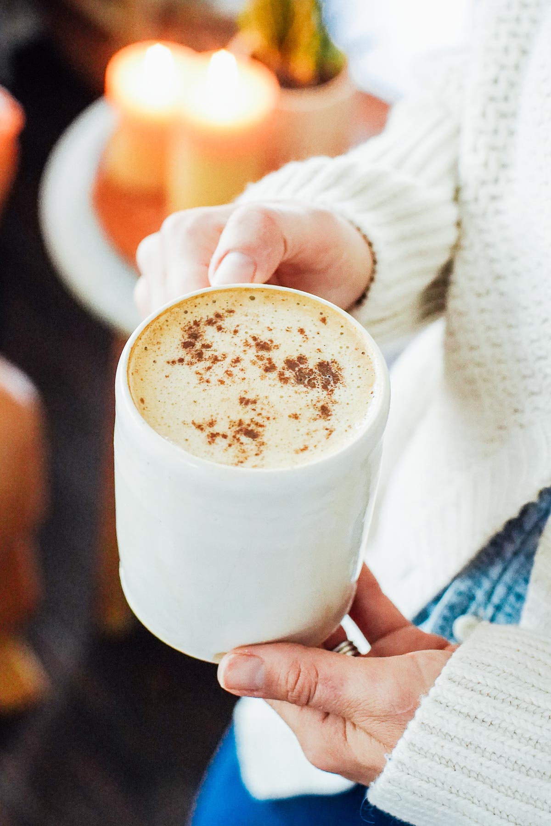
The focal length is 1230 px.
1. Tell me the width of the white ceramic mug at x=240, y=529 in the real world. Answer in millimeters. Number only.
87
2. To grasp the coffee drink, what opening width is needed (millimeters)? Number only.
84
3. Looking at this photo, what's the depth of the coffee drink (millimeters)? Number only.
424
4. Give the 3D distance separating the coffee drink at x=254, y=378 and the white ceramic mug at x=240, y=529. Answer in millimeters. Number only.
56
